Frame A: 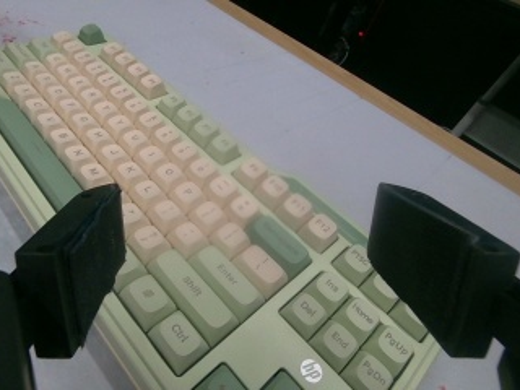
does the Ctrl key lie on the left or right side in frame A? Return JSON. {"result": "left"}
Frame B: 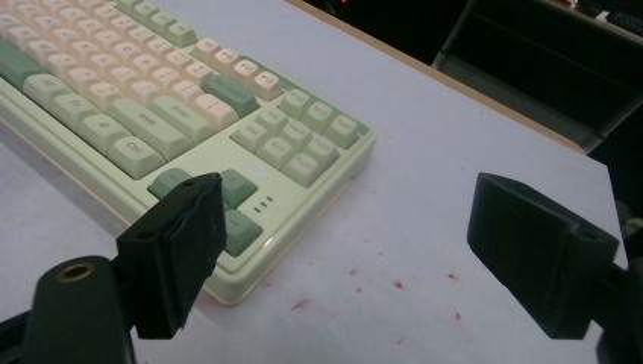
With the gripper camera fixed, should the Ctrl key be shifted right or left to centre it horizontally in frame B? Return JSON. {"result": "right"}
